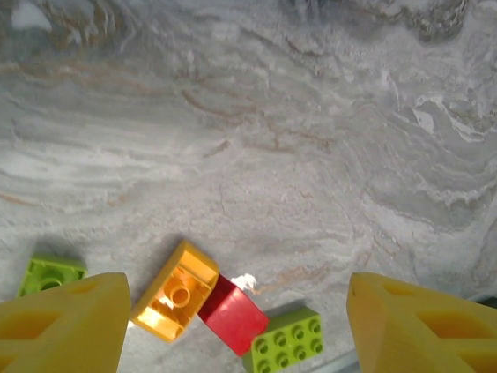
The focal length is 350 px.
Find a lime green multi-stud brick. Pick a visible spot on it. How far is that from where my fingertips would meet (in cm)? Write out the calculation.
Where the fingertips would meet: pixel (238, 292), depth: about 9.3 cm
Lime green multi-stud brick: pixel (286, 351), depth: about 26.1 cm
Ahead = object depth - fingertip depth = 26.1 - 9.3 = 16.8 cm
Right of the fingertips: about 3.9 cm
Down from the fingertips: about 10.9 cm
Distance = sqrt(ahead^2 + right^2 + down^2) = sqrt(16.8^2 + 3.9^2 + 10.9^2) = 20.4 cm
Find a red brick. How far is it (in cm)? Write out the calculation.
Position in the image: (231, 313)
Edge pixels: (210, 294), (254, 338)
Apparent size = sqrt((254 - 210)^2 + (338 - 294)^2) = 62 px
Real size: about 4.2 cm
Depth = focal length * real size / apparent size = 350 * 4.2 / 62 = 23.7 cm
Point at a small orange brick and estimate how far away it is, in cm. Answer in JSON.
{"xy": [176, 292], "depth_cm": 22.8}
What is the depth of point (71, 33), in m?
0.222
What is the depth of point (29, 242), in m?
0.210
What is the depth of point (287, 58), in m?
0.291
